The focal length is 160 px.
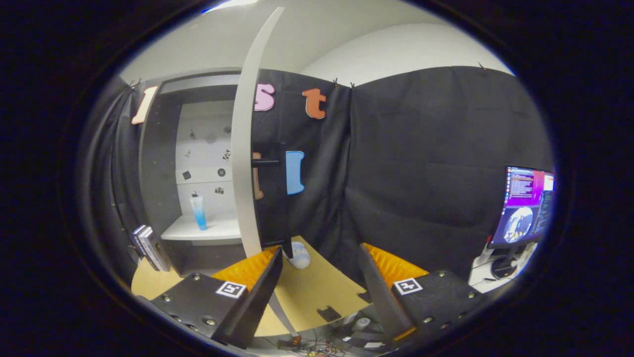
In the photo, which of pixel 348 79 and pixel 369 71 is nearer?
pixel 369 71

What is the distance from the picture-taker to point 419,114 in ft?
2.361

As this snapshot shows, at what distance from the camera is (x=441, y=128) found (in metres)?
0.624

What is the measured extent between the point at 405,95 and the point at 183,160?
1.292 meters

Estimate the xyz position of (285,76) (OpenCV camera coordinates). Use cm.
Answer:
(-24.4, -84.9, 85.5)

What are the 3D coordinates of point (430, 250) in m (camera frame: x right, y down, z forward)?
(0.595, 0.407, 0.661)

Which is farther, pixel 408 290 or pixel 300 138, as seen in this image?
pixel 300 138

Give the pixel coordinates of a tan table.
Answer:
[317, 292]

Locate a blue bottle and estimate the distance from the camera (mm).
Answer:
(198, 212), 430 mm

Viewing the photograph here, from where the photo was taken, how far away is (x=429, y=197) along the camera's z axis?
0.700 m

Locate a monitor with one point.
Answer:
(525,206)

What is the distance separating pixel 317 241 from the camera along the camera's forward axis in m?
1.086

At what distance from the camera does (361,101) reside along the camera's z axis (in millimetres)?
1040

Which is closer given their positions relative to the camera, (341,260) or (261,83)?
(261,83)

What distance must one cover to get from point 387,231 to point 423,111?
0.835m

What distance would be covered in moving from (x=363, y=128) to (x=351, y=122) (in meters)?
0.122

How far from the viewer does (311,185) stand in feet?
3.356

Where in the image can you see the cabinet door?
(245, 148)

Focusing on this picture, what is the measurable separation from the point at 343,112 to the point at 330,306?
1257 millimetres

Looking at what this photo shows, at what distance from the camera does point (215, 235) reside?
1.385 ft

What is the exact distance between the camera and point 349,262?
110.8cm
